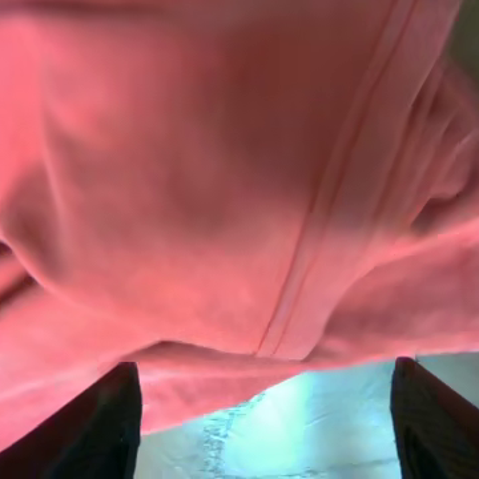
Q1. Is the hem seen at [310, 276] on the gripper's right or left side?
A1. Right.

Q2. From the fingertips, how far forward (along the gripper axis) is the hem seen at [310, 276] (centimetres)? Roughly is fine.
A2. 7 cm.

